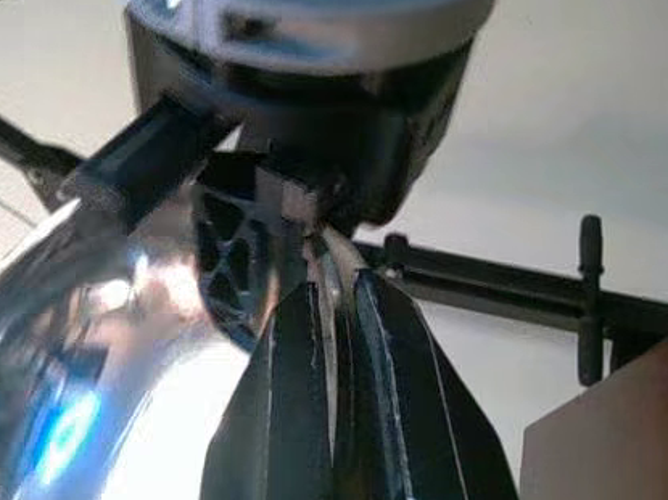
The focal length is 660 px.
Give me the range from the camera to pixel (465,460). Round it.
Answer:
about 7 cm
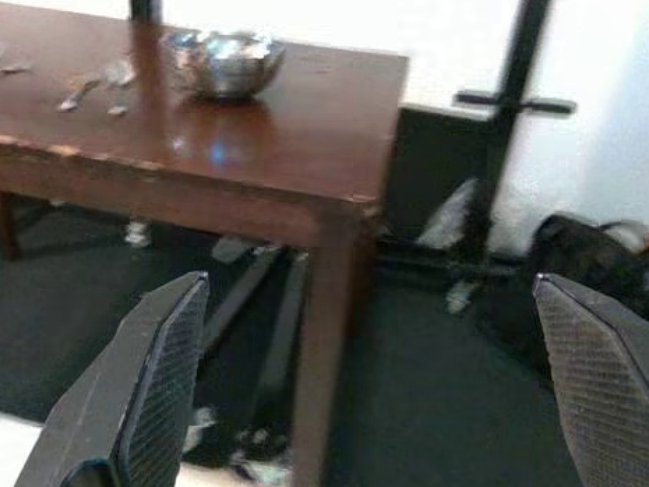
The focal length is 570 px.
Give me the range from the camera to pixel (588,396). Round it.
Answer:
about 9 cm
